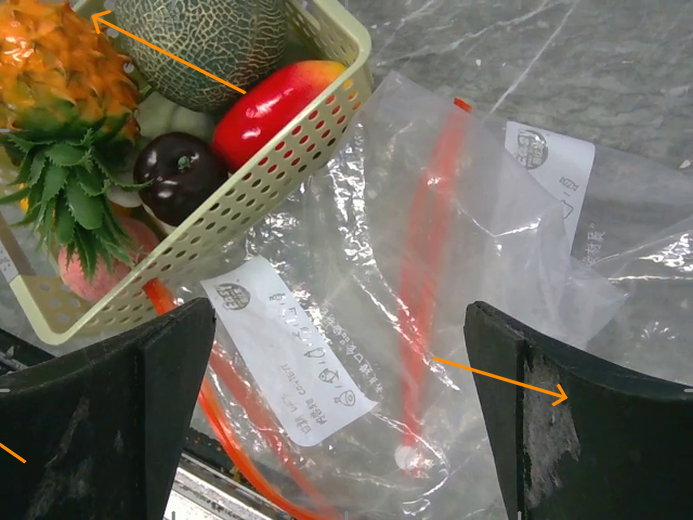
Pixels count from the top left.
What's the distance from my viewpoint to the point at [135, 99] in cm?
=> 29.5 cm.
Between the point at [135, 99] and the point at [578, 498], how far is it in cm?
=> 33.0 cm.
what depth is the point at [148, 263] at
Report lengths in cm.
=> 27.5 cm.
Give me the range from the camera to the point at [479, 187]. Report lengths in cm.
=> 27.5 cm.
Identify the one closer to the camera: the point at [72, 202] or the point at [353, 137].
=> The point at [72, 202].
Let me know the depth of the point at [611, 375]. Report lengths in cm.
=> 7.9 cm.
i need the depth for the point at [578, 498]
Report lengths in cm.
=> 7.7 cm.
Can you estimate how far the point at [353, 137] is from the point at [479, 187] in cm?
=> 9.5 cm.
